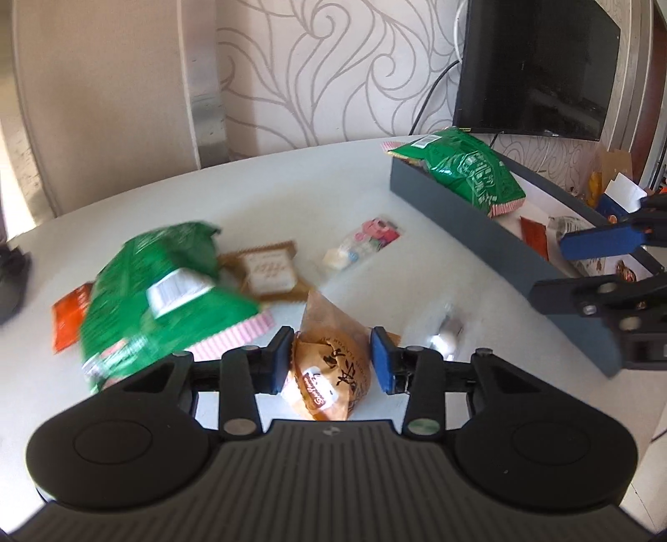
camera depth of pixel (251,119) (inches):
20
farther from camera (the orange-brown pastry packet at (323,371) vs the tray at (467,213)):
tray
camera-to-brown biscuit packet at (267,271) distance (inches):
8
deeper of the small silver sweet at (446,329) and the green chip bag at (463,167):
green chip bag
